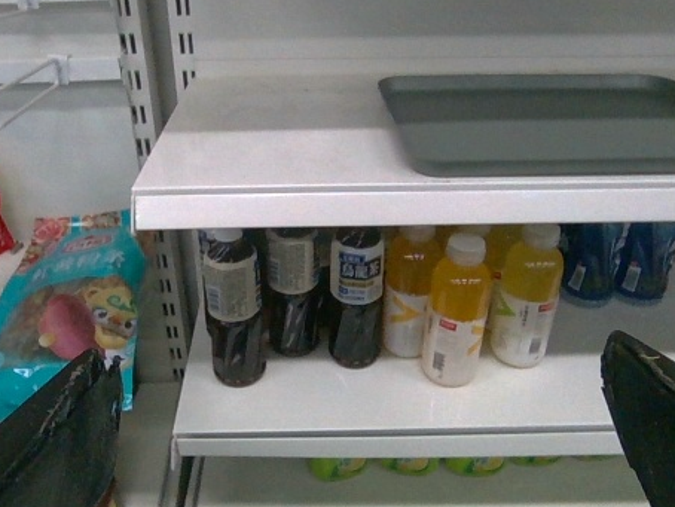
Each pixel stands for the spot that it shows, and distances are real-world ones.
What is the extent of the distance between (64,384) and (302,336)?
0.667 meters

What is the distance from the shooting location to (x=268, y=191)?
49.6 cm

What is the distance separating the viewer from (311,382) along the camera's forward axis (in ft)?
2.378

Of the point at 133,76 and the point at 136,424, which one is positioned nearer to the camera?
the point at 133,76

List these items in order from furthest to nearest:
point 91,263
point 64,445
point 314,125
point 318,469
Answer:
point 318,469 → point 91,263 → point 314,125 → point 64,445

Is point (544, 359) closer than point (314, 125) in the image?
No

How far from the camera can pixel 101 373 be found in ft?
0.314

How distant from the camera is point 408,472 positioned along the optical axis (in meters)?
0.912

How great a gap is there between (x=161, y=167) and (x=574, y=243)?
576 millimetres

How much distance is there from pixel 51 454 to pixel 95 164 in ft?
2.750

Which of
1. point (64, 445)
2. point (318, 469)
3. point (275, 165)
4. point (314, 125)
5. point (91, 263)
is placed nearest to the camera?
point (64, 445)

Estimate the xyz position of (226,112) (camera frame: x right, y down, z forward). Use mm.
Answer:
(-126, -160, 664)

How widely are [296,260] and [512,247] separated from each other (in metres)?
0.245

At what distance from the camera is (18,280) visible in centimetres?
75.6

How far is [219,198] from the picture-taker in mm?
490

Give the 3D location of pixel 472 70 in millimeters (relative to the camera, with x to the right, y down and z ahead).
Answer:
(178, -247, 806)

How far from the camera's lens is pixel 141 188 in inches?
19.37

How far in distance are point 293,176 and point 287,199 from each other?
0.107 feet

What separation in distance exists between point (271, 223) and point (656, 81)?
1.705ft

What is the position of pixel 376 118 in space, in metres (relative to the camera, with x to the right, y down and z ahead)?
(0.041, -0.147, 0.645)

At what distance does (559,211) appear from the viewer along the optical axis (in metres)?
0.511

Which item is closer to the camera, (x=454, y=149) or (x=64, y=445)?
(x=64, y=445)

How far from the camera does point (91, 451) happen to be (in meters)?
0.093
